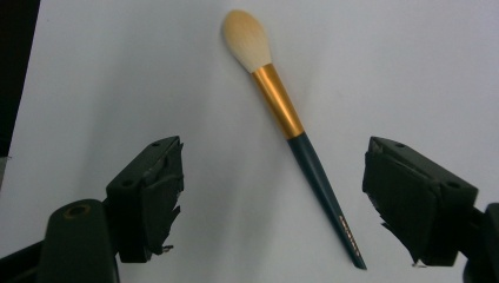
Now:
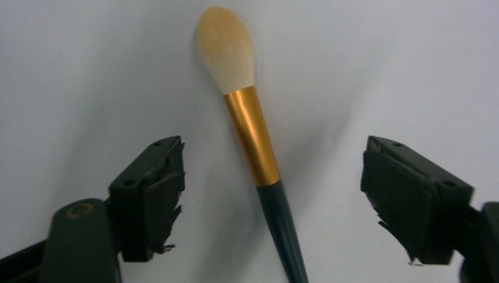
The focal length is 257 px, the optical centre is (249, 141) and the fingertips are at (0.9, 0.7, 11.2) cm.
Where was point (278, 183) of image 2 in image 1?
[303, 135]
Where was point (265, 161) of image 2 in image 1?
[290, 119]
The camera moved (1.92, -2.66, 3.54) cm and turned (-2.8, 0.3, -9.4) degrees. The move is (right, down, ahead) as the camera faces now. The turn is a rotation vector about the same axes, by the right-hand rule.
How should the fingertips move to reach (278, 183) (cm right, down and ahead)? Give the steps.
Match in image 1: (303, 135)
Lens distortion: small
Without the rotation = (303, 135) rotated by (2.8, -0.3, 9.4) degrees = (303, 131)
Disparity in y = 131 - 183 = -52 px
Pixels from centre = 131 - 141 = -10 px
Depth = (focal length * move down - pixels from centre * move ahead) / disparity = (257 * (-2.66) - (-10) * 3.54) / (-52) = (-683.62 - (-35.4)) / (-52) = -648.22 / (-52) = 12.5 cm
Right of the camera = (x - centre x) * depth / focal length = (278 - 249) * 12.5 / 257 = 1.4 cm
Down from the camera = (y - centre y) * depth / focal length = (183 - 141) * 12.5 / 257 = 2.0 cm
From the fingertips = (right, down, depth) - fingertips = (1.4, 2.0, 12.5) - (0.9, 0.7, 11.2) = (0.5, 1.3, 1.3) cm
Between the fingers? maybe
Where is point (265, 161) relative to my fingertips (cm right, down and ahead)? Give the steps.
Match in image 1: (290, 119)
Lens distortion: small
Without the rotation = (290, 119) rotated by (2.8, -0.3, 9.4) degrees = (293, 113)
Disparity in y = 113 - 161 = -48 px
Pixels from centre = 113 - 141 = -28 px
Depth = (focal length * move down - pixels from centre * move ahead) / disparity = (257 * (-2.66) - (-28) * 3.54) / (-48) = (-683.62 - (-99.12)) / (-48) = -584.5 / (-48) = 12.2 cm
Right of the camera = (x - centre x) * depth / focal length = (265 - 249) * 12.2 / 257 = 0.8 cm
Down from the camera = (y - centre y) * depth / focal length = (161 - 141) * 12.2 / 257 = 0.9 cm
From the fingertips = (right, down, depth) - fingertips = (0.8, 0.9, 12.2) - (0.9, 0.7, 11.2) = (-0.1, 0.2, 1.0) cm
Between the fingers? maybe
